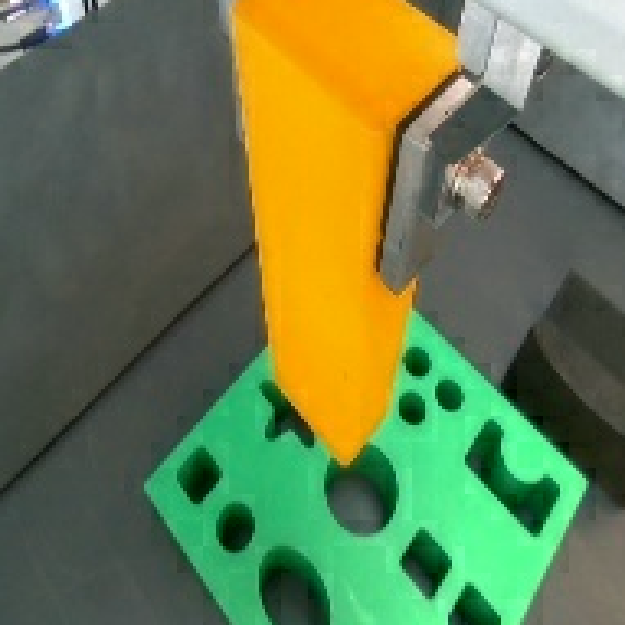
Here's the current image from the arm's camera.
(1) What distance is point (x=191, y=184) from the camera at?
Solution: 47.3 centimetres, roughly.
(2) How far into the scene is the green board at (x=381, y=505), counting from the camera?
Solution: 41.2 centimetres or so.
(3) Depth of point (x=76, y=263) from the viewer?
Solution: 42.1 centimetres from the camera.
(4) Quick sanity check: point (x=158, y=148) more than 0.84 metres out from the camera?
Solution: no
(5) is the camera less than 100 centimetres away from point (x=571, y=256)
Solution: yes
